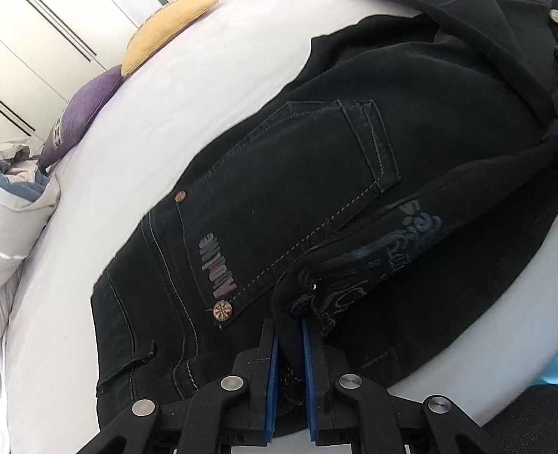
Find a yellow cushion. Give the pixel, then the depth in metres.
(167, 26), 0.883 m
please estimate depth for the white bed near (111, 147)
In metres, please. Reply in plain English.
That's 0.544 m.
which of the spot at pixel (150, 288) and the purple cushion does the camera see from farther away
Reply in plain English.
That would be the purple cushion.
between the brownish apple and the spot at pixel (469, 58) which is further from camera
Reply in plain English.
There isn't a brownish apple in this view.
